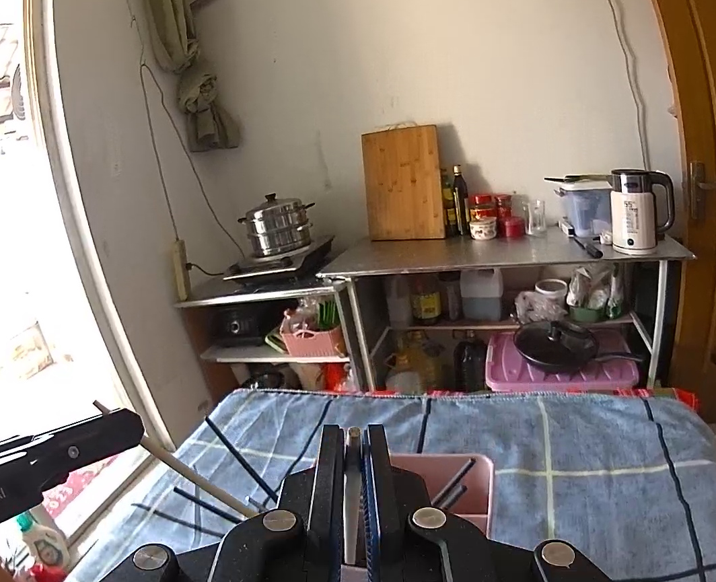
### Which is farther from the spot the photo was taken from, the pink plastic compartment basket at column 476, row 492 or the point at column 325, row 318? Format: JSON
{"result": "point at column 325, row 318"}

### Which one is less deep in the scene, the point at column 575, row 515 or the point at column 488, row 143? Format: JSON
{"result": "point at column 575, row 515"}

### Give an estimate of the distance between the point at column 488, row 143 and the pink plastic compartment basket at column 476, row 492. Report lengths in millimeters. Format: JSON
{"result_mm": 1438}

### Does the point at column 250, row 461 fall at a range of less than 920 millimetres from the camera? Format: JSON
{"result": true}

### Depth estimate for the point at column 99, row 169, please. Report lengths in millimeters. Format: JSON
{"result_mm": 1241}

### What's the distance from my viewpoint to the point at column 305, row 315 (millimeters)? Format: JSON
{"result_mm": 1483}

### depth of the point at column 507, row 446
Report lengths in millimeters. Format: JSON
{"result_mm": 478}

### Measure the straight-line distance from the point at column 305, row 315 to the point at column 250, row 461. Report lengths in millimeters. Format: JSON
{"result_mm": 955}

